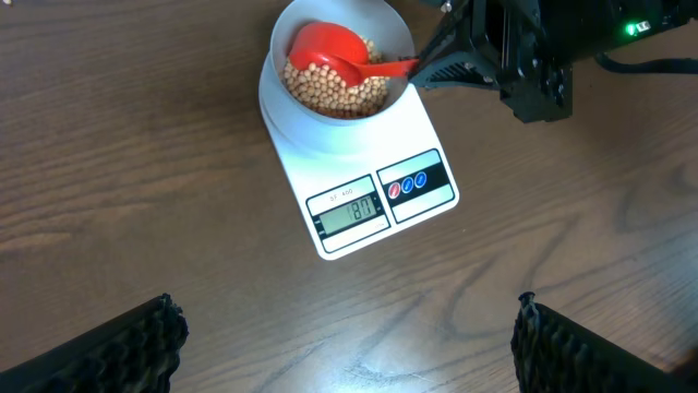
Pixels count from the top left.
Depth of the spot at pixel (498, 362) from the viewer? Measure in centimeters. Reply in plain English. The camera's distance to the spot at pixel (498, 362) comes out to 35.4 cm.
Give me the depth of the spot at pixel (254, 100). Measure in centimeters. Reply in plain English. From where the picture was taken, the spot at pixel (254, 100) is about 35.6 cm away.
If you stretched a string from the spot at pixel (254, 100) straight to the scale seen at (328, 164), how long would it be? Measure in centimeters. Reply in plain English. distance from the spot at pixel (254, 100) to the scale seen at (328, 164) is roughly 10.3 cm
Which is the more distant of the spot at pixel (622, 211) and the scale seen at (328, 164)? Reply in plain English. Of the spot at pixel (622, 211) and the scale seen at (328, 164), the one sitting further away is the spot at pixel (622, 211).
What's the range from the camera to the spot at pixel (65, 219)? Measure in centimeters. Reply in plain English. The camera's distance to the spot at pixel (65, 219) comes out to 31.4 cm.
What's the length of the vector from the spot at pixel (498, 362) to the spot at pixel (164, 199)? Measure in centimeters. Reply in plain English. The spot at pixel (498, 362) and the spot at pixel (164, 199) are 36.4 cm apart.
